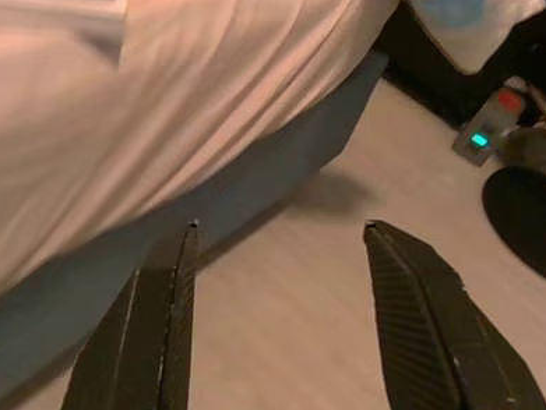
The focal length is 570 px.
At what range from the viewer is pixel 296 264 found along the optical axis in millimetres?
902

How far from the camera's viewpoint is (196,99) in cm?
45.0

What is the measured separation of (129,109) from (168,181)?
0.113m

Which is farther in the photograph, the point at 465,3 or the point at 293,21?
the point at 465,3

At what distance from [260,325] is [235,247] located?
135 millimetres

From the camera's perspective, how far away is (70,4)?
326 millimetres

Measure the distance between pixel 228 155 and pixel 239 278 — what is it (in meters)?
0.341

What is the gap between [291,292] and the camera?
86.6 cm

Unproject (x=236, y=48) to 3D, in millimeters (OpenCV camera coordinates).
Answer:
(-30, -129, 457)

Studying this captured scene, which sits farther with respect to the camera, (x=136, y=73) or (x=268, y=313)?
(x=268, y=313)

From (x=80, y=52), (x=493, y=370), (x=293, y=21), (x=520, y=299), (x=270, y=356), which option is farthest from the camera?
(x=520, y=299)

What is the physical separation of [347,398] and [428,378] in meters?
0.739

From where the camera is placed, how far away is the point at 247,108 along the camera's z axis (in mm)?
526

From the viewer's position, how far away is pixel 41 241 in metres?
0.393

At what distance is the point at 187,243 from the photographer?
0.327ft

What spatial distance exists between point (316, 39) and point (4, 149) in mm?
339

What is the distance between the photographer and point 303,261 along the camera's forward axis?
0.910 m

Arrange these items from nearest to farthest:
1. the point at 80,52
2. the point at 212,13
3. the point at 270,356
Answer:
the point at 80,52 → the point at 212,13 → the point at 270,356

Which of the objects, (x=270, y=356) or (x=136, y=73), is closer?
(x=136, y=73)

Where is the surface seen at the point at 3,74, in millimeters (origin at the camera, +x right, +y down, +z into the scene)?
(-150, -72, 301)

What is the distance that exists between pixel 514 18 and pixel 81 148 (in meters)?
0.519

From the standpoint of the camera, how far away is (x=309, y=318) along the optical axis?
2.771 feet

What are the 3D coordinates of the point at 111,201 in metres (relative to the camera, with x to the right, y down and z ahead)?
(-0.127, -0.003, 0.436)
